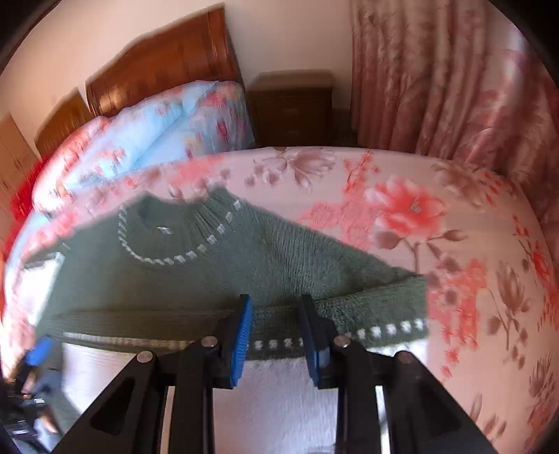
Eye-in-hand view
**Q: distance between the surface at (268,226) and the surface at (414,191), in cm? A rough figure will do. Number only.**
15

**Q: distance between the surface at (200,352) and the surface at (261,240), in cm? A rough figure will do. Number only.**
9

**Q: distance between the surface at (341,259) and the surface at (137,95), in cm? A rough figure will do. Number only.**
189

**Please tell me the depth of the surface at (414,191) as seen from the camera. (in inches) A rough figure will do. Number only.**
7

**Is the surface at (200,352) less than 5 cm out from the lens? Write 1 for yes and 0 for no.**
0

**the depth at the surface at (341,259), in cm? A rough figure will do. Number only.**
13

